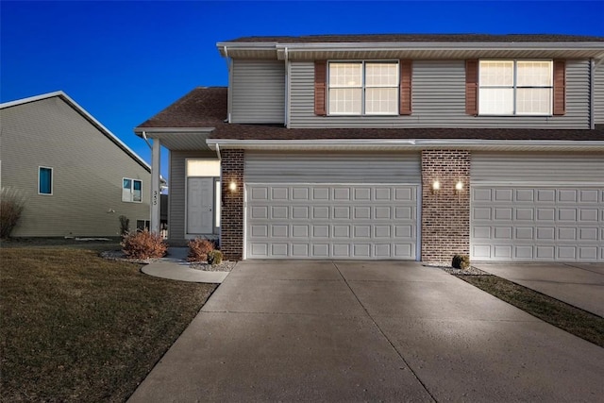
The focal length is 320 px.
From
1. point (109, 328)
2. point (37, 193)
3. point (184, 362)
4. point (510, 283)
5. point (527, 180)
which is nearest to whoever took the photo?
point (184, 362)

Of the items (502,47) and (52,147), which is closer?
(502,47)

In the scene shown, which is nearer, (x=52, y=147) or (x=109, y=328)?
(x=109, y=328)

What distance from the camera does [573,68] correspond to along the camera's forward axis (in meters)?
9.38

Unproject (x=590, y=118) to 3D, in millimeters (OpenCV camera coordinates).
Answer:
(8438, -2431, 9352)

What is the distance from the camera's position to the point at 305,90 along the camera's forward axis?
958cm

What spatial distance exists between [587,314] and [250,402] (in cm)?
536

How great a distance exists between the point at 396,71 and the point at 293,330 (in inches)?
327

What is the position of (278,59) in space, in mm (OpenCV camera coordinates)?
(-707, -4327, 9766)

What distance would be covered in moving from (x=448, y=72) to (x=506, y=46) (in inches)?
62.1

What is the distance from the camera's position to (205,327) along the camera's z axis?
418 centimetres

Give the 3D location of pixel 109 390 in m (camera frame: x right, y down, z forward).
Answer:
(-1.68, 1.65, 2.79)

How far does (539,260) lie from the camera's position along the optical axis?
871cm

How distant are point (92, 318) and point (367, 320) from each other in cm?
375

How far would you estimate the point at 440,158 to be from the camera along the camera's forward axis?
860cm

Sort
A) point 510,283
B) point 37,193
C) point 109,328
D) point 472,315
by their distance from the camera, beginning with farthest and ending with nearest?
point 37,193, point 510,283, point 472,315, point 109,328

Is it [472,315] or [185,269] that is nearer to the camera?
[472,315]

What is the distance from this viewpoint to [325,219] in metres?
8.76

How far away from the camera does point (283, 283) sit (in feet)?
21.1

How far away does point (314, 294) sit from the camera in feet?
18.8

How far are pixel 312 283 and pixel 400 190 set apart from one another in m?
3.91

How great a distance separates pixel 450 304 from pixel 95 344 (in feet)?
16.7

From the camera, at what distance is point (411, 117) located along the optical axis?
9.49 m
